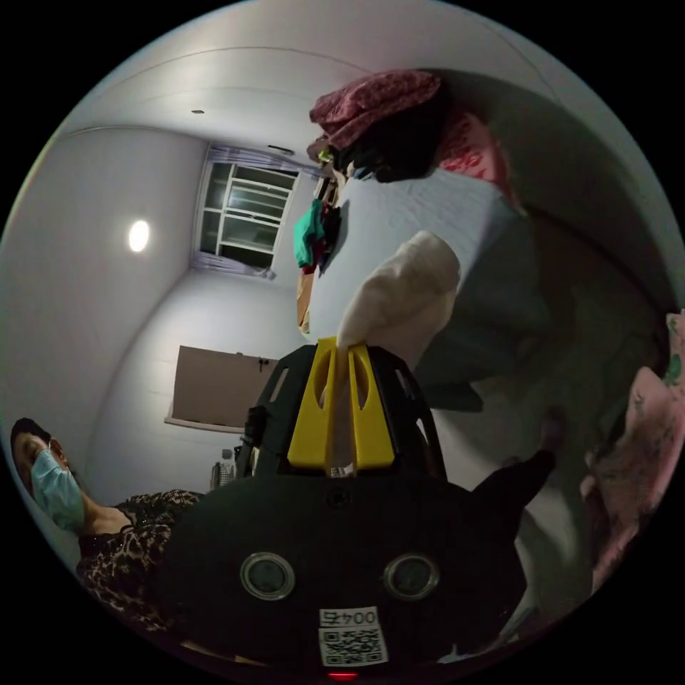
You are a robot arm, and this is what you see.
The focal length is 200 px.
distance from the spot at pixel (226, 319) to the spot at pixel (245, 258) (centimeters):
198.1
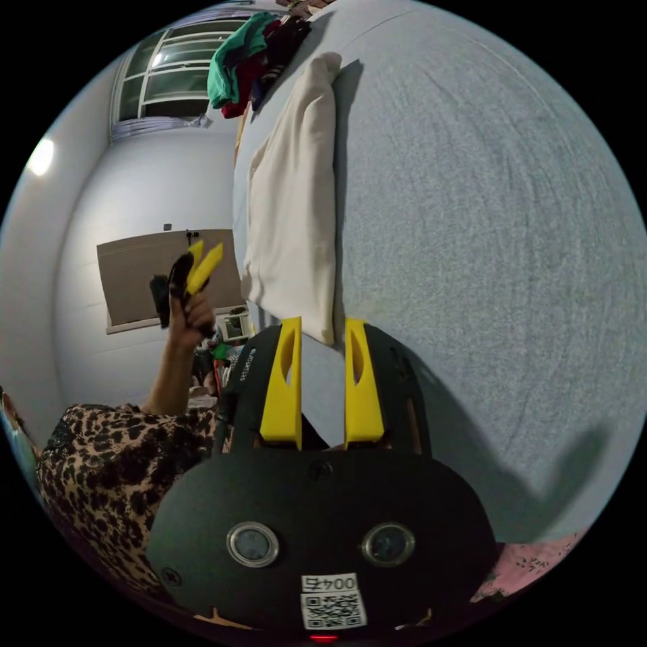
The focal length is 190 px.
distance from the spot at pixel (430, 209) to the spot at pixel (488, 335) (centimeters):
8.7
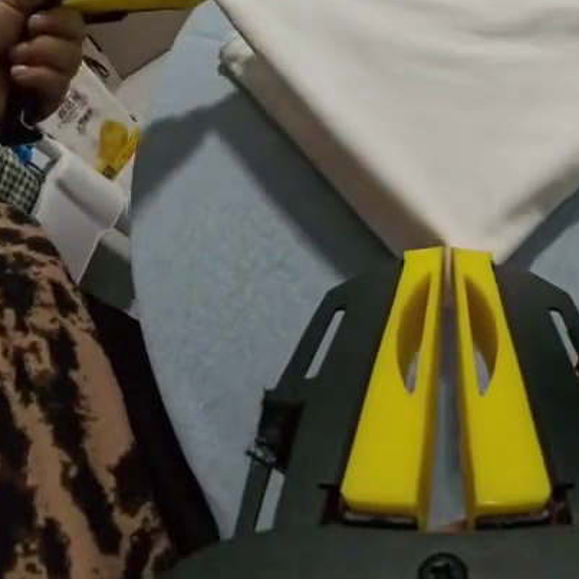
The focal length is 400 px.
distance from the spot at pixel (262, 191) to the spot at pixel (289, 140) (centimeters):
4.5
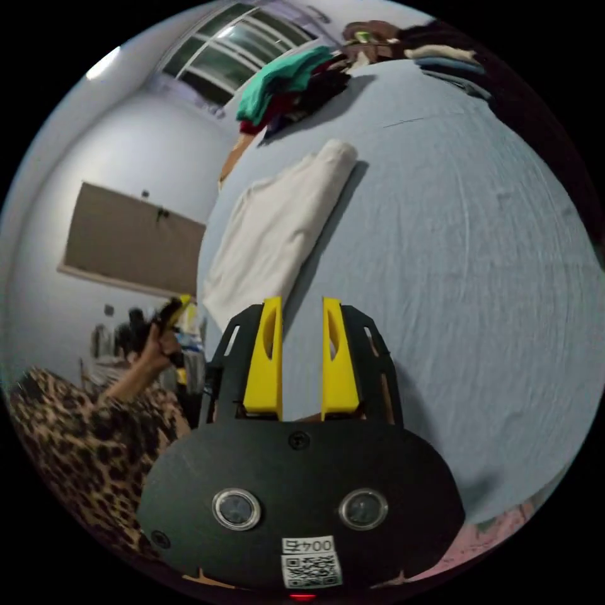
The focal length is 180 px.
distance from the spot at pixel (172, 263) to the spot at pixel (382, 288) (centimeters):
244.3
